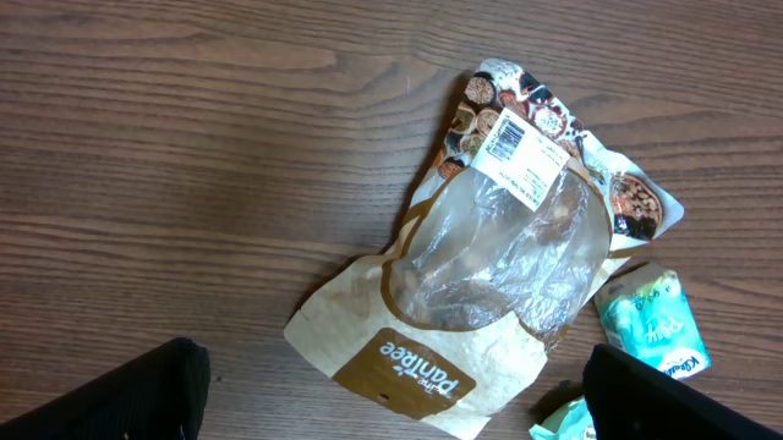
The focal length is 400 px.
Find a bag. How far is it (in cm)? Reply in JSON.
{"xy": [431, 328], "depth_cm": 22.1}
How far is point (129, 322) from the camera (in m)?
0.253
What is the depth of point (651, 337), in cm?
25.3
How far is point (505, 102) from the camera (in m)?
0.222
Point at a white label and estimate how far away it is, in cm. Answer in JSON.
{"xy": [520, 159], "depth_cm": 21.6}
